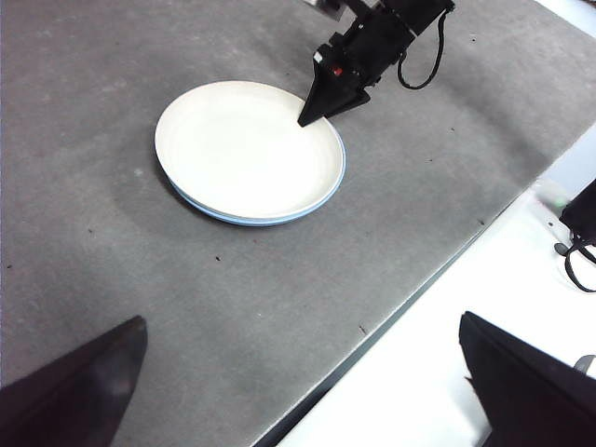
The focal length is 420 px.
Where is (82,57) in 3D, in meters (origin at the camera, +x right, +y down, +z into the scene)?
(-0.283, -0.212, 0.539)

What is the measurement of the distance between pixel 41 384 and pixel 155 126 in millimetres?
456

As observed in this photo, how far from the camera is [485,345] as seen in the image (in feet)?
0.341

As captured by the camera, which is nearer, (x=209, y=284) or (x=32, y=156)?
(x=209, y=284)

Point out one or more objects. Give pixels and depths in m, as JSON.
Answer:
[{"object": "desk", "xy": [234, 298], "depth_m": 0.401}, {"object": "white plate", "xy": [244, 150], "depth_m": 0.481}]

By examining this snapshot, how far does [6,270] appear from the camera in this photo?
37.3 centimetres

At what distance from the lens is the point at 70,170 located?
0.443m

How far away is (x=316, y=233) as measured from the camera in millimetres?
460

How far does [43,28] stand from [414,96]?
1.693 ft

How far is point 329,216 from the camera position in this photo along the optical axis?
1.559ft

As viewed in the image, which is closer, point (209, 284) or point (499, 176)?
point (209, 284)

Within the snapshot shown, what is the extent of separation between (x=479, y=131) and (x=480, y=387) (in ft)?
1.879

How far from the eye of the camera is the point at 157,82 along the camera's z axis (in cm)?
53.9

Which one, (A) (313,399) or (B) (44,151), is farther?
(B) (44,151)

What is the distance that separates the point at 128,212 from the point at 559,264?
48.4 centimetres

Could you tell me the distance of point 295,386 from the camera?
0.369 metres

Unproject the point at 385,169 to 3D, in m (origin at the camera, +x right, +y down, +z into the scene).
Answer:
(0.101, -0.069, 0.533)

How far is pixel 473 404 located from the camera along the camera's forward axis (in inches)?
15.24
